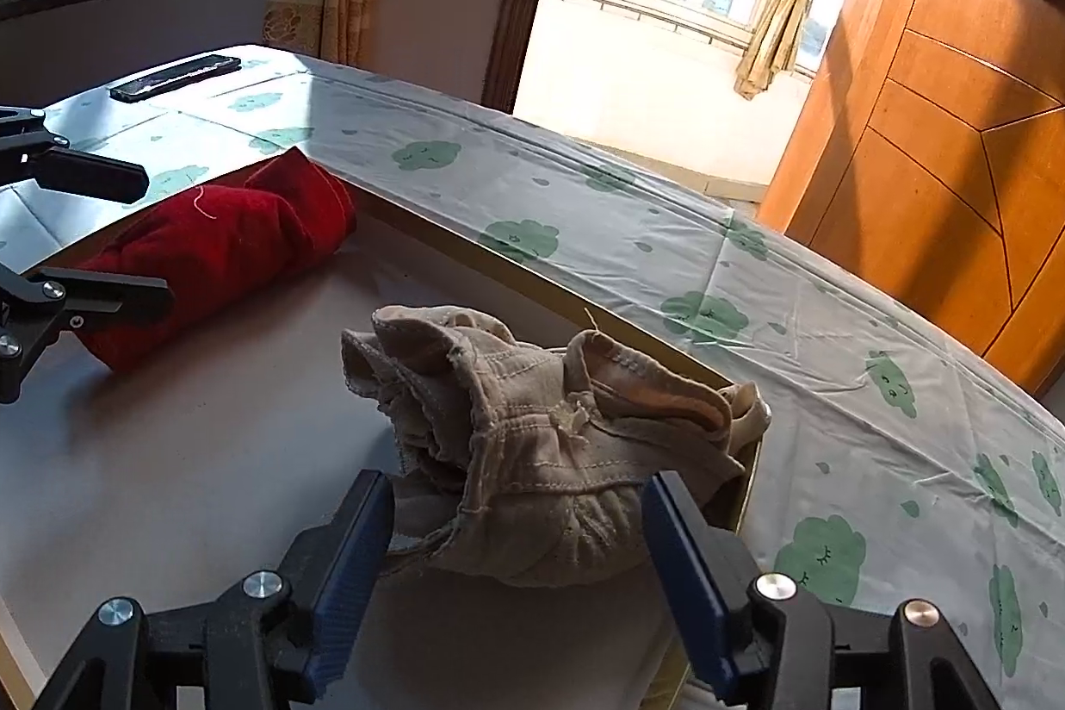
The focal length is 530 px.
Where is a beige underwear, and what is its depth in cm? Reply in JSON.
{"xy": [552, 448], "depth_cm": 13.3}
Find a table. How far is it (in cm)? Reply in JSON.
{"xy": [897, 439], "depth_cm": 23.6}
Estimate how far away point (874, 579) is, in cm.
16.8
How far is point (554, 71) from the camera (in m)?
2.225
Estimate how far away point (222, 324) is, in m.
0.204
